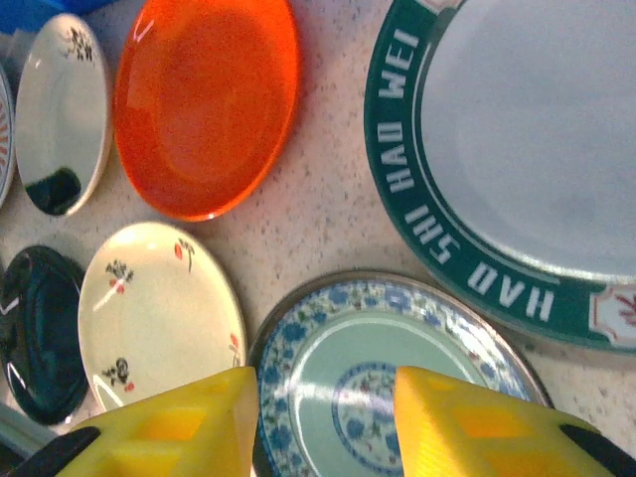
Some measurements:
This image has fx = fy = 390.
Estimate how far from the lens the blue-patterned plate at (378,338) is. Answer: 188 millimeters
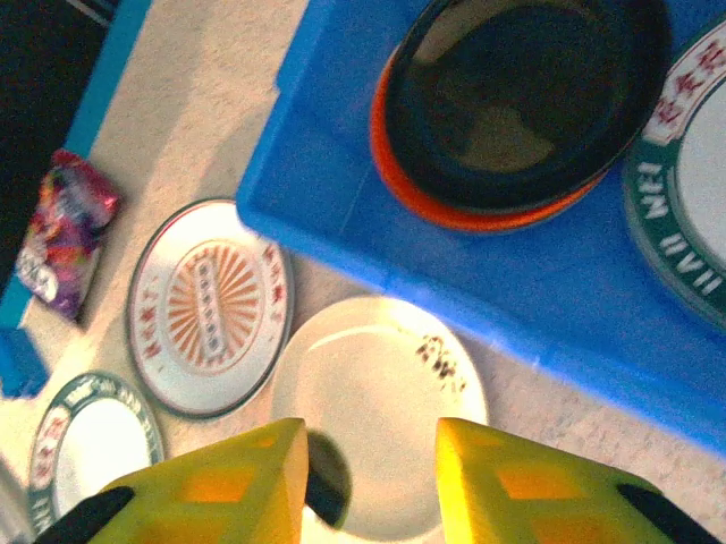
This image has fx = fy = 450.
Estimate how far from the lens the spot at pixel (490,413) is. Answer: 263 millimeters
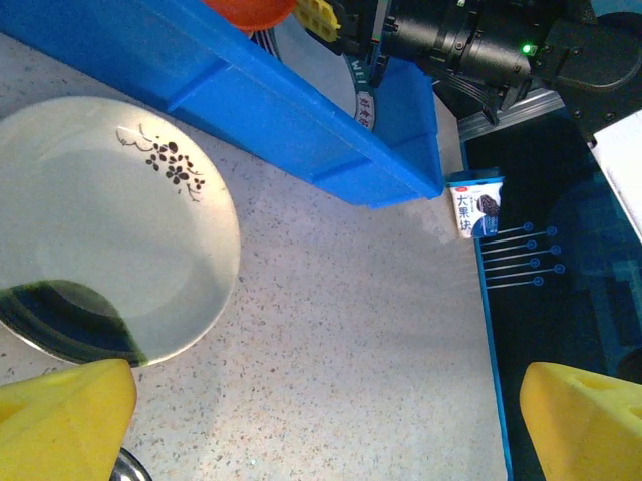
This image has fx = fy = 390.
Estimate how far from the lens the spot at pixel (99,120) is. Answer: 222 millimeters
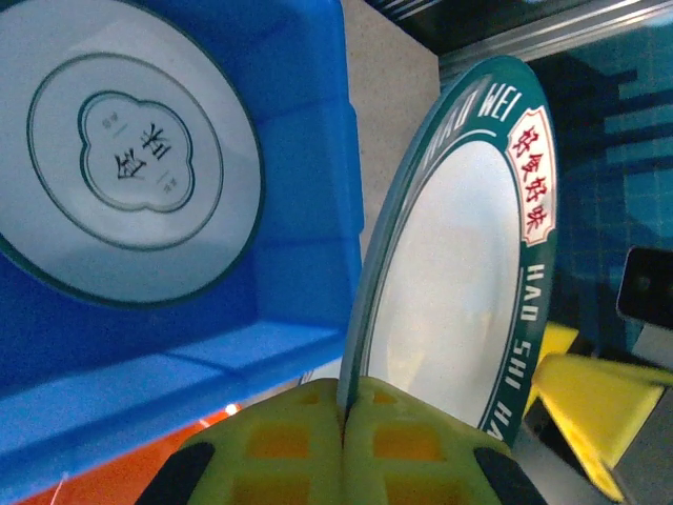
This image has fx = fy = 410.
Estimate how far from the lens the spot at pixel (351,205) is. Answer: 274 millimeters
